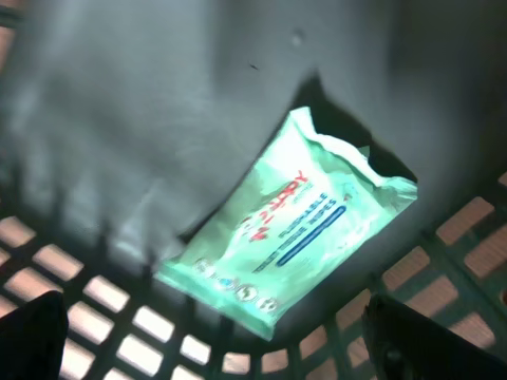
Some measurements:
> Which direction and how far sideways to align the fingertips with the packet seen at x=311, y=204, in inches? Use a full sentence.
The arm's lateral step to align the jaws with the packet is 2.0 inches to the right.
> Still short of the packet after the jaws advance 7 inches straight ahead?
No
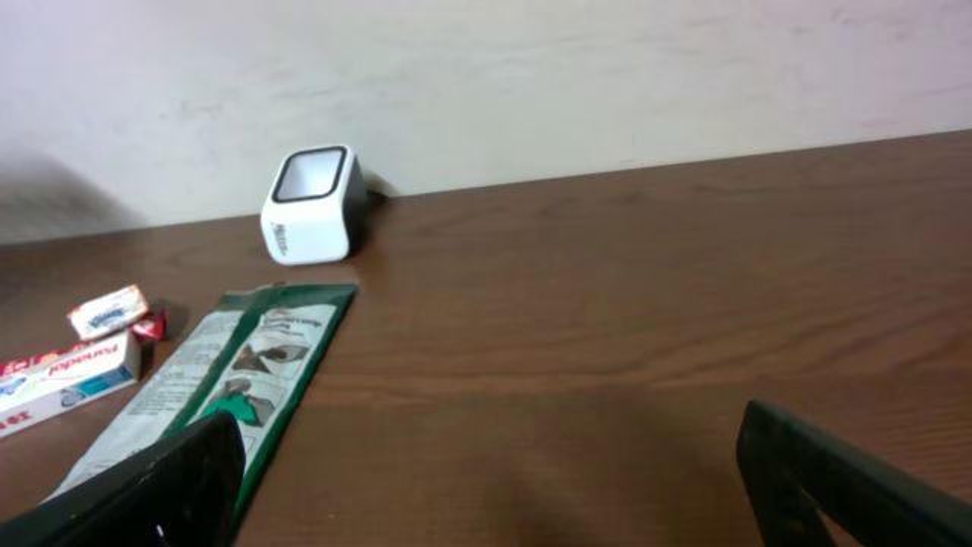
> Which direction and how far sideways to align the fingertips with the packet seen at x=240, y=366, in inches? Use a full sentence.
The arm's lateral step to align the jaws with the packet seen at x=240, y=366 is 7.0 inches to the left.
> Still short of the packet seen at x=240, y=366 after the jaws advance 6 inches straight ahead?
Yes
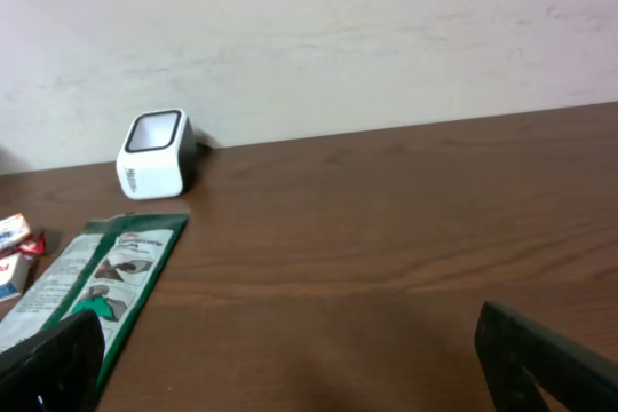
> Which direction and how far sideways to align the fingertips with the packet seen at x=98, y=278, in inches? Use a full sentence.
The arm's lateral step to align the jaws with the packet seen at x=98, y=278 is 7.0 inches to the left.
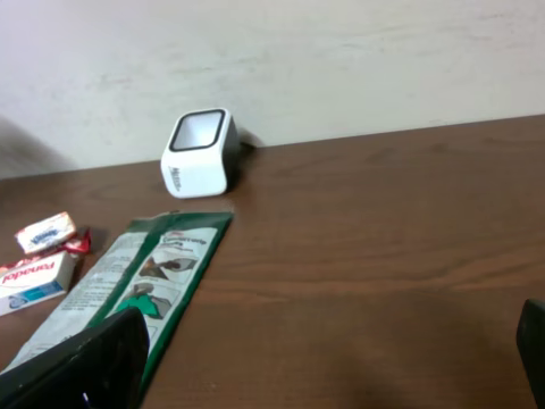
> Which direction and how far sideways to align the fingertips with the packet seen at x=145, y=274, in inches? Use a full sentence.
The arm's lateral step to align the jaws with the packet seen at x=145, y=274 is 7.0 inches to the left.
